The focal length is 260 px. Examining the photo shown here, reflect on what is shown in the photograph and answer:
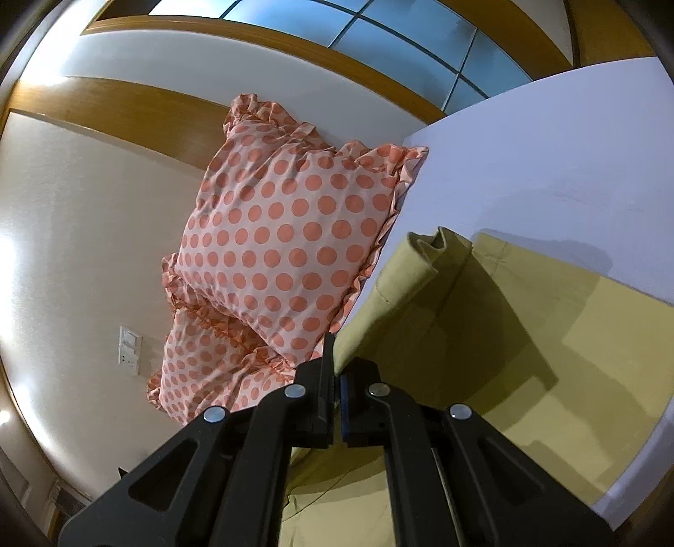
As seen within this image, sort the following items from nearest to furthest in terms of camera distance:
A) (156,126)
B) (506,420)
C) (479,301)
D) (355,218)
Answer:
(506,420) → (479,301) → (355,218) → (156,126)

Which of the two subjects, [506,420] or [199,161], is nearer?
[506,420]

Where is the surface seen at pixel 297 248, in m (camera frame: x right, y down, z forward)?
(-0.060, -0.038, 0.386)

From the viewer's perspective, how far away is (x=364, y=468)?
0.579 feet

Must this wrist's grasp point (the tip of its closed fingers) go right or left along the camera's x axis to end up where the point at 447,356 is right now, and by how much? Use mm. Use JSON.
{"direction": "right", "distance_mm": 75}

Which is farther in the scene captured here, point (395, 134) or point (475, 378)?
point (395, 134)

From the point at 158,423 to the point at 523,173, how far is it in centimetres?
118.0

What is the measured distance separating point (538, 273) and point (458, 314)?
0.211 feet

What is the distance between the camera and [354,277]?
40.2 cm

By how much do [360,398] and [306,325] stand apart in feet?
1.13

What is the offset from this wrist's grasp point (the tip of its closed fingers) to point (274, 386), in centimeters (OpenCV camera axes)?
(-13.3, 20.0, 37.3)

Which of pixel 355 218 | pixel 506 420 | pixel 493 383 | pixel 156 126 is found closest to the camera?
pixel 506 420

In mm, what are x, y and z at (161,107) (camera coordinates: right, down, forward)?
(-447, -424, 443)

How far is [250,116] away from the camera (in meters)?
0.45

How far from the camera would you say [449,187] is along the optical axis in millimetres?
266

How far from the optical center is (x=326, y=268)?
389mm

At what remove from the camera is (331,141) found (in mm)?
543

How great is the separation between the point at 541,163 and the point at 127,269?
847 mm

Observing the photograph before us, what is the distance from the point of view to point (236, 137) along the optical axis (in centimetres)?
42.0

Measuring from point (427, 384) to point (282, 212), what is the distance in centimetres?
32.4

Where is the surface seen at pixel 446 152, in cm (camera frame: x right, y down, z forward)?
(15.0, -16.9, 30.7)

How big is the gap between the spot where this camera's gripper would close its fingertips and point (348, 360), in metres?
0.03

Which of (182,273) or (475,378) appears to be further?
(182,273)

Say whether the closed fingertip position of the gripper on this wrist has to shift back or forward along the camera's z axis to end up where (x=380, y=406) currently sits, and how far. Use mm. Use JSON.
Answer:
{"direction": "back", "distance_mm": 56}

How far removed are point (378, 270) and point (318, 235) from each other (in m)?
0.10

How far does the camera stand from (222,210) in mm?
429

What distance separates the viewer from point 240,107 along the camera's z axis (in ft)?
1.51
